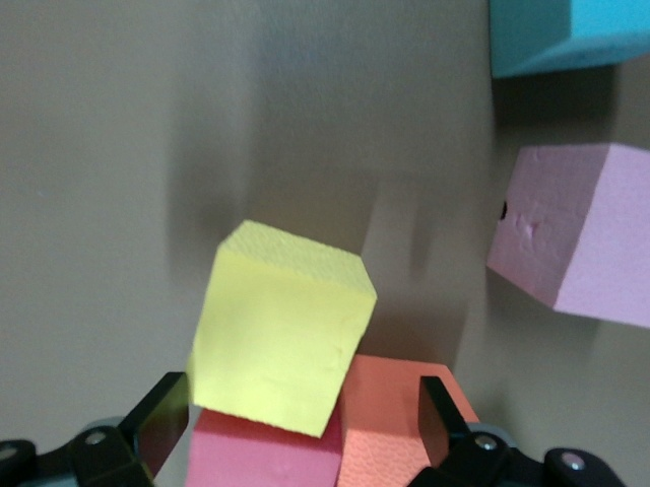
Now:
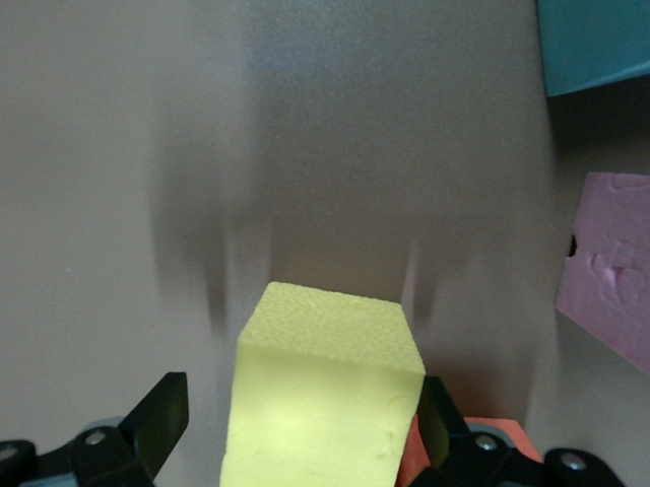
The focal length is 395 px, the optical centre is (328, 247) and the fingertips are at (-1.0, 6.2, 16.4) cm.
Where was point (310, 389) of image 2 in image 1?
[276, 301]
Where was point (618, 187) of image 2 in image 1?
[540, 157]
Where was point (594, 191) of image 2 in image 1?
[523, 162]
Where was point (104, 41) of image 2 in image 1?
out of view
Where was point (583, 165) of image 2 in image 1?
[517, 141]
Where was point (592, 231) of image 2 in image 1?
[519, 196]
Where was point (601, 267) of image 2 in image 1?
[523, 225]
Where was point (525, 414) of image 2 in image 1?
[454, 361]
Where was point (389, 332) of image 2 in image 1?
[349, 270]
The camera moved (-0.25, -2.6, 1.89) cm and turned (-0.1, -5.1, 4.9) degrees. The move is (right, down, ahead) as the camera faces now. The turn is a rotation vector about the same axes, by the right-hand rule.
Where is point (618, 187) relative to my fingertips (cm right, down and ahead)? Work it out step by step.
Same point in image 1: (540, 157)
Lens distortion: small
Without the rotation = (540, 157) rotated by (0.1, 5.1, -4.9) degrees = (579, 131)
Disparity in y = 131 − 187 = -56 px
Pixels from centre = 131 − 247 = -116 px
Depth = (focal length × move down − pixels from centre × move ahead) / disparity = (395 × (-2.6) − (-116) × 1.89) / (-56) = (-1027 − (-219.24)) / (-56) = -807.76 / (-56) = 14.4 cm
Right of the camera ≈ 10.7 cm
Down from the camera ≈ -2.3 cm
Offset = (right, down, depth) − fingertips = (10.7, -2.3, 14.4) − (-1.0, 6.2, 16.4) = (11.7, -8.5, -2.0) cm
Between the fingers? no
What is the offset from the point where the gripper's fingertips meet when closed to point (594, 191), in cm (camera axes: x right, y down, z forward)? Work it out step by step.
Same point in image 1: (523, 162)
Lens distortion: small
Without the rotation = (523, 162) rotated by (0.1, 5.1, -4.9) degrees = (560, 138)
Disparity in y = 138 − 191 = -53 px
Pixels from centre = 138 − 247 = -109 px
Depth = (focal length × move down − pixels from centre × move ahead) / disparity = (395 × (-2.6) − (-109) × 1.89) / (-53) = (-1027 − (-206.01)) / (-53) = -820.99 / (-53) = 15.5 cm
Right of the camera ≈ 10.6 cm
Down from the camera ≈ -2.2 cm
Offset = (right, down, depth) − fingertips = (10.6, -2.2, 15.5) − (-1.0, 6.2, 16.4) = (11.6, -8.4, -0.9) cm
Between the fingers? no
